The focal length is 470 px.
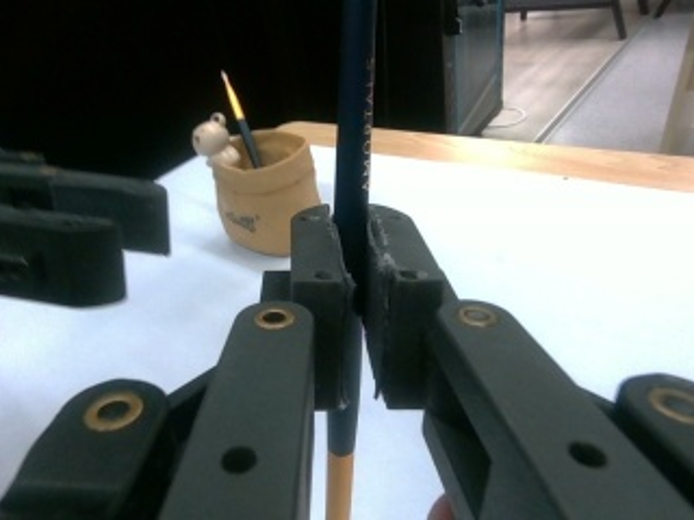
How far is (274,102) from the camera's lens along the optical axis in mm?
1400

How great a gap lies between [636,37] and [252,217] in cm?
330.9

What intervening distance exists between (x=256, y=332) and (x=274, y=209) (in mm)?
277

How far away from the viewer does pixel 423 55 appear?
144.5 centimetres

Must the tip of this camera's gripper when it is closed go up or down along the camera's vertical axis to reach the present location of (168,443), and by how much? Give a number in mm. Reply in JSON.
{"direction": "down", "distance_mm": 17}

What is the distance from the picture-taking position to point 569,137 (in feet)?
6.509

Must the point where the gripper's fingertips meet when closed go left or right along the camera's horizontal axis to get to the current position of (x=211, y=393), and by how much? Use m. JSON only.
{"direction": "left", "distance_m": 0.017}

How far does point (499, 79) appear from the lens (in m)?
2.029

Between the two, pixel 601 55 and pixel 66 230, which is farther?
pixel 601 55

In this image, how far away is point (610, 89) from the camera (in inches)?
90.49

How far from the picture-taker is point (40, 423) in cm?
26.5

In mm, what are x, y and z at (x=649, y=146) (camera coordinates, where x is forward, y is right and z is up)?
(1821, 1119, 423)

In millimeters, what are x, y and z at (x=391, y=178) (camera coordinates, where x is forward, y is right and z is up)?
(442, 40, 75)

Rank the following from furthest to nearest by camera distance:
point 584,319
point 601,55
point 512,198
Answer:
point 601,55, point 512,198, point 584,319

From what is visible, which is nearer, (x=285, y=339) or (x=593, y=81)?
(x=285, y=339)

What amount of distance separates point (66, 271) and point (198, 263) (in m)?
0.267

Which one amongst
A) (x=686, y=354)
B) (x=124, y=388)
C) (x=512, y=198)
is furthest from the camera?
(x=512, y=198)

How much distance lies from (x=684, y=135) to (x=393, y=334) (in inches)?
70.45

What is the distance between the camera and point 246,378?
0.196 ft

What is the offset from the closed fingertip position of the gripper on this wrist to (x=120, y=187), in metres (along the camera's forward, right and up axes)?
(0.024, -0.069, 0.028)

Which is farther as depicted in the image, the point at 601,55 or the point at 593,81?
the point at 601,55

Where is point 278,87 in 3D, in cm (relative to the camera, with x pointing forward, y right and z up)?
(140.4, -20.7, 51.8)

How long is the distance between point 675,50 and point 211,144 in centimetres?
304.4

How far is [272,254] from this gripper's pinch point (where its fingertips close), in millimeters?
256

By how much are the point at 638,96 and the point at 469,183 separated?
2.240 metres

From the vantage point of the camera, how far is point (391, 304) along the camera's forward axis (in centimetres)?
8.3

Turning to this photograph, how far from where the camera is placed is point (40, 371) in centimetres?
30.1
